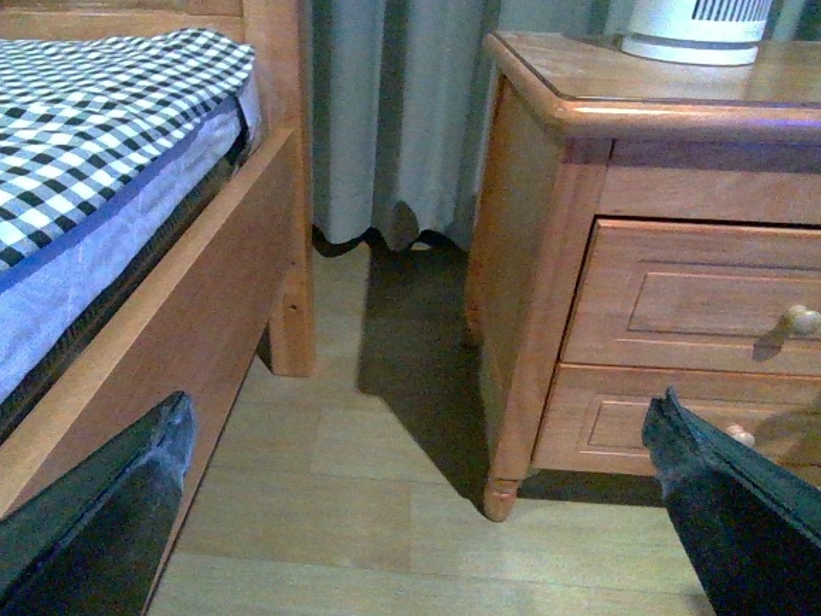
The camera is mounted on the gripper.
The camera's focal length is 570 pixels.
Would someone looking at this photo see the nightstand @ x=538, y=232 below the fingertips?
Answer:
no
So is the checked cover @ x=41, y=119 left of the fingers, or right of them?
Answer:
left
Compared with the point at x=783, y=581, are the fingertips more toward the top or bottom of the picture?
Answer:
top
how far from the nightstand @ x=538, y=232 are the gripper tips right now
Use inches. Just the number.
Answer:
16.0
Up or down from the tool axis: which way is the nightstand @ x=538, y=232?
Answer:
down
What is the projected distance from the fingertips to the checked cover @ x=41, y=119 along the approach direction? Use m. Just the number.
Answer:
0.277
